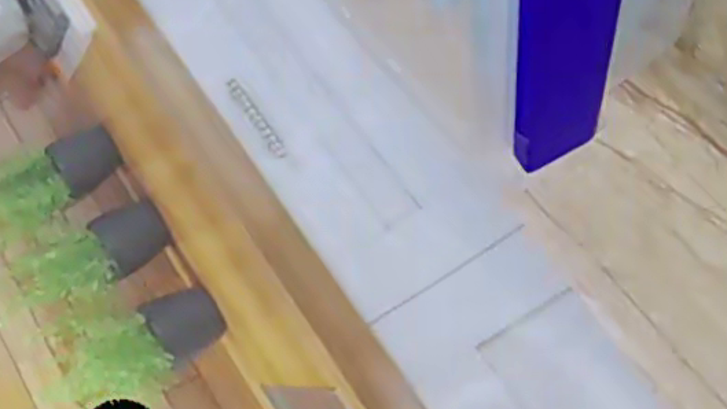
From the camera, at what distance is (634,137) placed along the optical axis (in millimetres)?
355

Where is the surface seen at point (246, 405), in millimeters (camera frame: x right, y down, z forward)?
(-76, 132, 483)

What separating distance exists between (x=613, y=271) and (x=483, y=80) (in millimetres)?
234

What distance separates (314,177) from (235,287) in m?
0.100

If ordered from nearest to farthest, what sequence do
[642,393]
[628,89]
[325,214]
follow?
[628,89], [642,393], [325,214]

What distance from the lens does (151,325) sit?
1.666ft

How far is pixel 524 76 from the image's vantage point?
0.225m

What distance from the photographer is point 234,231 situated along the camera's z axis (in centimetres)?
54.9

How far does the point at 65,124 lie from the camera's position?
58.4 cm

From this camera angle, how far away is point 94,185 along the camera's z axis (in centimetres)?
55.9

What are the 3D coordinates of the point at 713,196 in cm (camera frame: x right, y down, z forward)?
(12.9, 0.0, 33.0)

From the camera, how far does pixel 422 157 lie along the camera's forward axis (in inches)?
22.13

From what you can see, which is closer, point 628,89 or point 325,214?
point 628,89

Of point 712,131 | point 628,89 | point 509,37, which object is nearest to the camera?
point 509,37

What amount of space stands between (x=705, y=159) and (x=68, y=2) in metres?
0.508

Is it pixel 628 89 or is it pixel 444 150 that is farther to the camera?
pixel 444 150

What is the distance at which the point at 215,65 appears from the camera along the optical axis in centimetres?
60.5

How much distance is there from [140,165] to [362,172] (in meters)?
0.167

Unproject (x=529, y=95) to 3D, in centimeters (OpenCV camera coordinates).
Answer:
(4.3, -2.9, 23.1)

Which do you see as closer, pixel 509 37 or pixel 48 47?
pixel 509 37

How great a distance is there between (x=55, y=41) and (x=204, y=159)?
0.176 meters

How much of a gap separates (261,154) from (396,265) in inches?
5.21

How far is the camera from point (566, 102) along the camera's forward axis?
0.243 m
